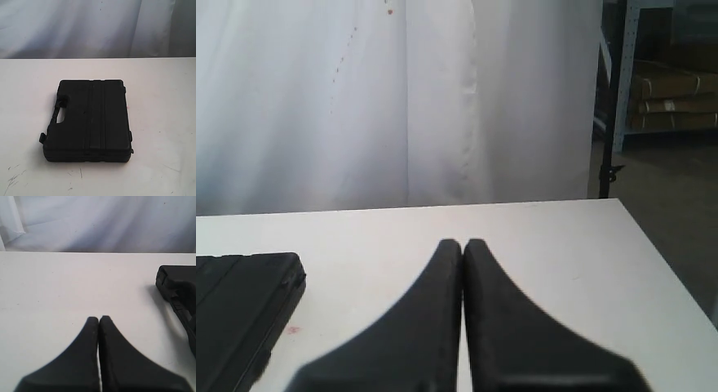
Which one is more distant from the lens: the case at (236, 301) or the spot at pixel (348, 270)? -> It's the spot at pixel (348, 270).
Figure out the depth difference between the spot at pixel (652, 172) and the closer spot at pixel (694, 219)
Measure in meters. -> It's 0.56 m deeper.
So how far away from us is the spot at pixel (645, 111) in this picture, in meters? -> Roughly 2.88 m from the viewpoint.
What's the distance from my viewpoint to the spot at pixel (413, 196), in meters? -> 0.90 m or so.
i need the depth for the spot at pixel (635, 23)
Measure in meters. -> The depth is 2.81 m.
Estimate the camera's range to the spot at pixel (652, 67). Measure in meters. -> Around 3.12 m.
Estimate the real-world distance between the case at (236, 301) and the spot at pixel (652, 67). Measure in meters. -> About 3.35 m, straight-line.
